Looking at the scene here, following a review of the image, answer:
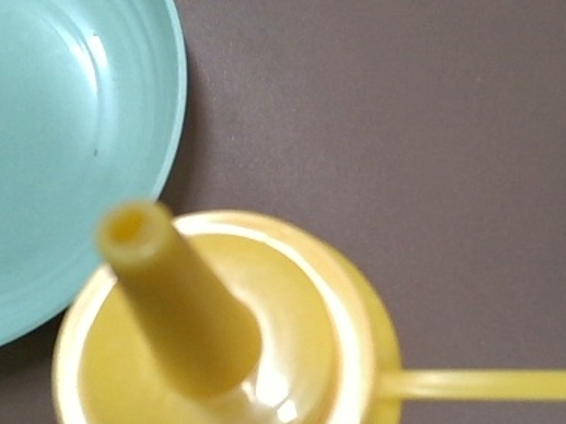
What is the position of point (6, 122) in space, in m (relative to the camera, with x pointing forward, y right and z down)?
(0.237, -0.109, -0.035)

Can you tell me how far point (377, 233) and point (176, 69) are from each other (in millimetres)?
97

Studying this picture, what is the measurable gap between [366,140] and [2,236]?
0.481 feet

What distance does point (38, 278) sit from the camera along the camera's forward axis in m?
0.217

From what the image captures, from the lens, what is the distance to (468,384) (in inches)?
4.01

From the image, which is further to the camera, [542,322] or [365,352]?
[542,322]

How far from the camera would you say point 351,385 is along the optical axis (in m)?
0.082

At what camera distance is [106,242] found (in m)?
0.062

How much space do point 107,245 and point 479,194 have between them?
19.6 centimetres

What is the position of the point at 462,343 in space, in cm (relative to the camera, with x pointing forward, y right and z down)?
(21.9, 7.0, 5.1)

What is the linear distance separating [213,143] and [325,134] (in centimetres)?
4.5

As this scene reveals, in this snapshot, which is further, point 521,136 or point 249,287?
point 521,136

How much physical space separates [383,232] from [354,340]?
0.147 meters

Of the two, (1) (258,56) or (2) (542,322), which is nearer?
(2) (542,322)

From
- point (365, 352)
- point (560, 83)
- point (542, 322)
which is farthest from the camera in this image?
point (560, 83)

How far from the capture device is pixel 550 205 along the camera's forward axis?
23.0 centimetres

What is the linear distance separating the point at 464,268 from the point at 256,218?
149 millimetres

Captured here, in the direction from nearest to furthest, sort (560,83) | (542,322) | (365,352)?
(365,352) → (542,322) → (560,83)

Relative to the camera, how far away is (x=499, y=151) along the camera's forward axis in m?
0.235

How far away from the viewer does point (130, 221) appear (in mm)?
63

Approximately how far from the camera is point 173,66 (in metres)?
0.220

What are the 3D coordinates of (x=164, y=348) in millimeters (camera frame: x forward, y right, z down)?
(71, -14, 17)

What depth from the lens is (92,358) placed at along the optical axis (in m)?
0.083
